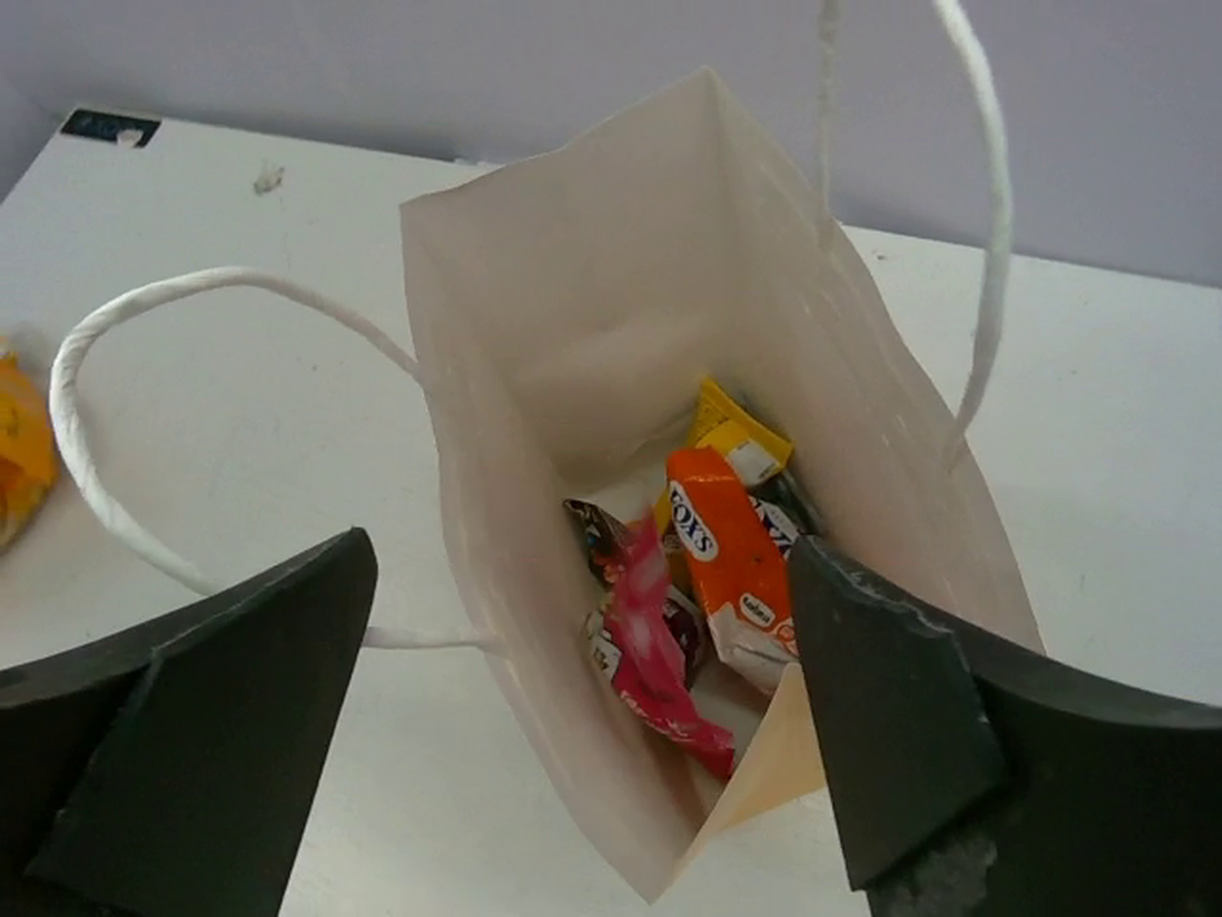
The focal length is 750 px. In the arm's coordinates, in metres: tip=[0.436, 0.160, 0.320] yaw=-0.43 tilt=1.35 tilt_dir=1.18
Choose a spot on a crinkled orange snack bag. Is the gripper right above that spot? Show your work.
Crinkled orange snack bag: at (736, 562)
Spot straight below the gripper: (690, 736)
Gap right in the picture ~ 0.031 m
Gap up in the picture ~ 0.063 m
Picture right, in the arm's axes = (cos(yaw), sin(yaw)) = (cos(-0.43), sin(-0.43)) = (0.909, -0.417)
Picture up, in the arm's axes = (-sin(yaw), cos(yaw)) = (0.417, 0.909)
Move = gap right * picture right + gap up * picture up = 0.031 * (0.909, -0.417) + 0.063 * (0.417, 0.909) = (0.054, 0.044) m
Target = tip + move = (0.436, 0.160) + (0.054, 0.044) = (0.490, 0.204) m
Length of the move = sqrt(0.054**2 + 0.044**2) = 0.070 m
Lined up (within 0.02 m)? 0.070 >= 0.02, so no
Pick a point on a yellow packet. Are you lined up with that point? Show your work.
Yellow packet: at (757, 453)
Spot straight below the gripper: (690, 736)
Gap right in the picture ~ 0.045 m
Gap up in the picture ~ 0.125 m
Picture right, in the arm's axes = (cos(yaw), sin(yaw)) = (cos(-0.43), sin(-0.43)) = (0.909, -0.417)
Picture up, in the arm's axes = (-sin(yaw), cos(yaw)) = (0.417, 0.909)
Move = gap right * picture right + gap up * picture up = 0.045 * (0.909, -0.417) + 0.125 * (0.417, 0.909) = (0.093, 0.095) m
Target = tip + move = (0.436, 0.160) + (0.093, 0.095) = (0.529, 0.255) m
Length of the move = sqrt(0.093**2 + 0.095**2) = 0.133 m
Lined up (within 0.02 m)? 0.133 >= 0.02, so no
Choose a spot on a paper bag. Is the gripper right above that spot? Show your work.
Paper bag: at (621, 266)
Spot straight below the gripper: (690, 736)
Gap right in the picture ~ -0.006 m
Gap up in the picture ~ 0.152 m
Picture right, in the arm's axes = (cos(yaw), sin(yaw)) = (cos(-0.43), sin(-0.43)) = (0.909, -0.417)
Picture up, in the arm's axes = (-sin(yaw), cos(yaw)) = (0.417, 0.909)
Move = gap right * picture right + gap up * picture up = -0.006 * (0.909, -0.417) + 0.152 * (0.417, 0.909) = (0.058, 0.141) m
Target = tip + move = (0.436, 0.160) + (0.058, 0.141) = (0.494, 0.301) m
Length of the move = sqrt(0.058**2 + 0.141**2) = 0.152 m
Lined up (within 0.02 m)? 0.152 >= 0.02, so no
